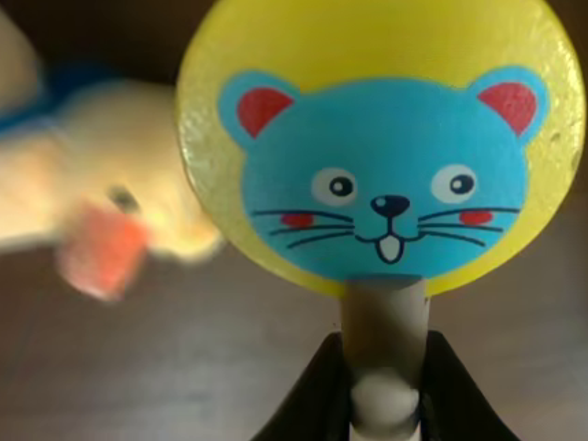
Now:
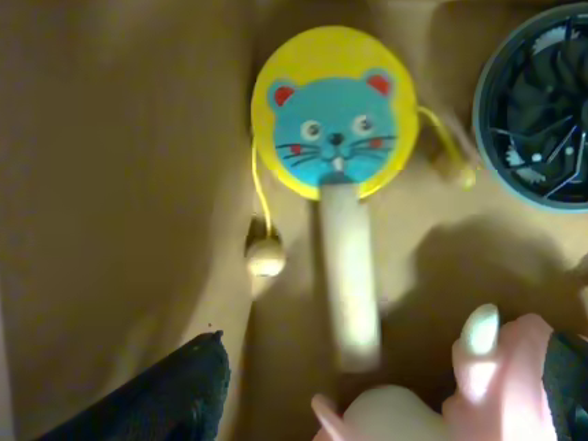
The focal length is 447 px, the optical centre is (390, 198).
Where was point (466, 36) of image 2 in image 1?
out of view
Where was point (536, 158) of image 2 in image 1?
out of view
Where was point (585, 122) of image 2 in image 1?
out of view
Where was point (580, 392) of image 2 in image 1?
on the gripper
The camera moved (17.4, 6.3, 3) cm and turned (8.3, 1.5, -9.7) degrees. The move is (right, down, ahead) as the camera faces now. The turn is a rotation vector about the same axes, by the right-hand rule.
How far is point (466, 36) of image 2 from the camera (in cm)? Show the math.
Match in image 1: out of view, so can't triangulate
Depth: about 13.4 cm
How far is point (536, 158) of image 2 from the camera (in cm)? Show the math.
Match in image 1: out of view, so can't triangulate
Depth: about 11.7 cm
